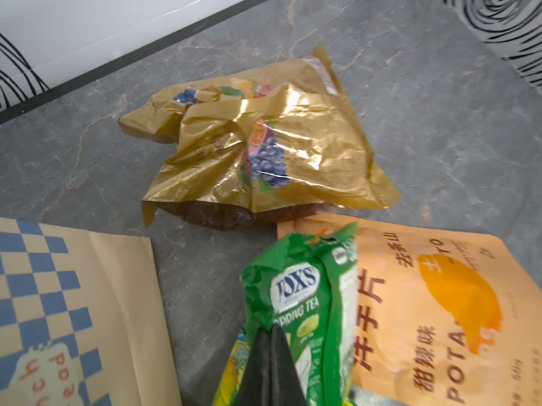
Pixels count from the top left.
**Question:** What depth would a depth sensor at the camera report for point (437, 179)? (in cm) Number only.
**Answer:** 28.1

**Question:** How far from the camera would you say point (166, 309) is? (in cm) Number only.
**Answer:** 23.0

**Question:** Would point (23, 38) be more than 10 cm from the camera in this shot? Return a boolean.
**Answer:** true

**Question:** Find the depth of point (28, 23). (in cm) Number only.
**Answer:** 26.5

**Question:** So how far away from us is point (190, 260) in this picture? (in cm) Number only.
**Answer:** 24.4

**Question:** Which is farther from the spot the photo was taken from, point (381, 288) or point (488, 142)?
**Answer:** point (488, 142)

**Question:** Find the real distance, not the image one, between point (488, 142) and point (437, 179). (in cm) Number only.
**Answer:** 9.3

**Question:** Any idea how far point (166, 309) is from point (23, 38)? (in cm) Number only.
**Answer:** 34.3

